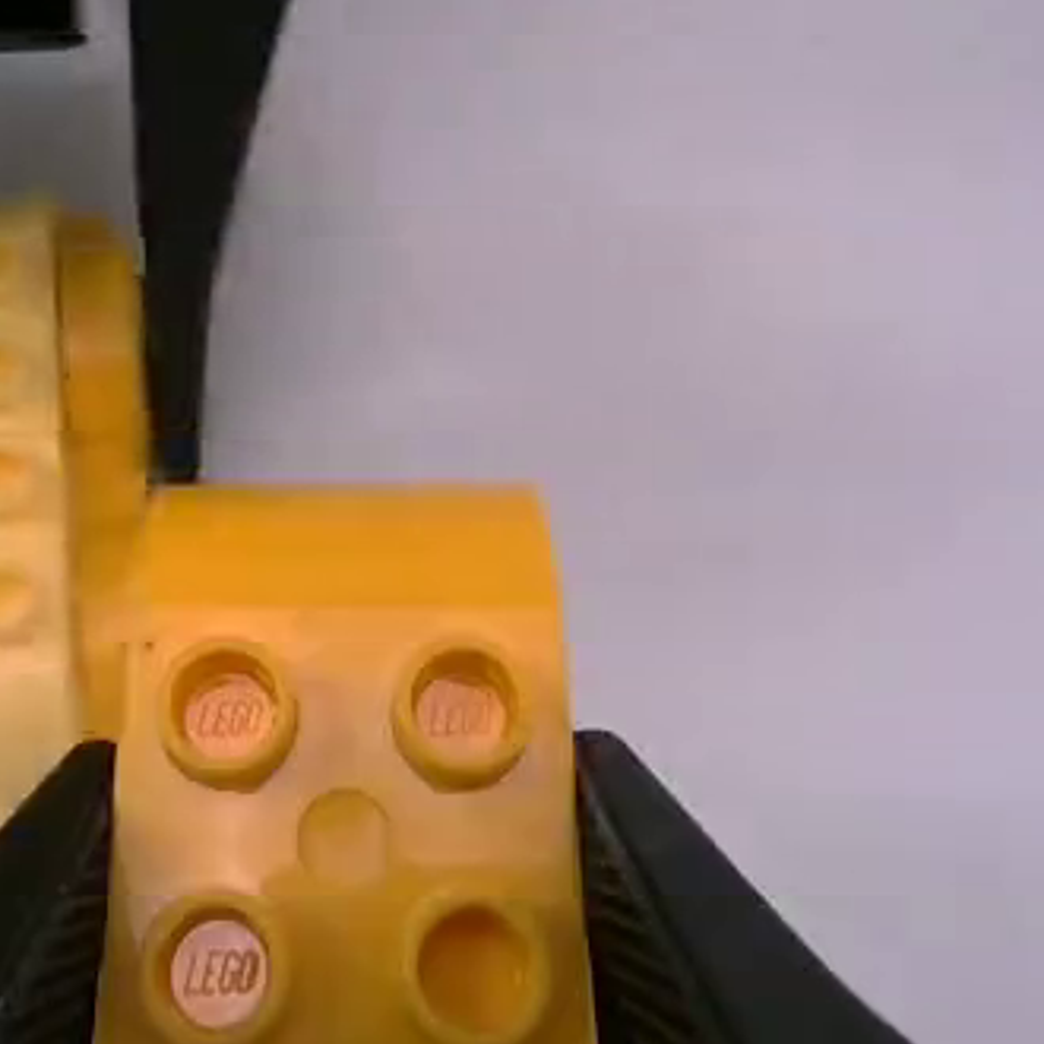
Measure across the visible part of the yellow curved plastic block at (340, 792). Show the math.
Real size ≈ 3.1 cm
Endpoints: (118, 792), (571, 792)
Size in the image = 571 - 118 = 453 px
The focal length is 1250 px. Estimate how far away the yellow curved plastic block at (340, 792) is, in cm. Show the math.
Distance = focal length × real size / size in the image = 1250 × 3.1 / 453 = 8.6 cm
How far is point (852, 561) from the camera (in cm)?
21.6
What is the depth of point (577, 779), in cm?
8.7
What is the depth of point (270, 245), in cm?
23.5
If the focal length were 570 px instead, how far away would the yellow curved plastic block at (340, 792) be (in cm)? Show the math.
Distance = focal length × real size / size in the image = 570 × 3.1 / 453 = 3.9 cm
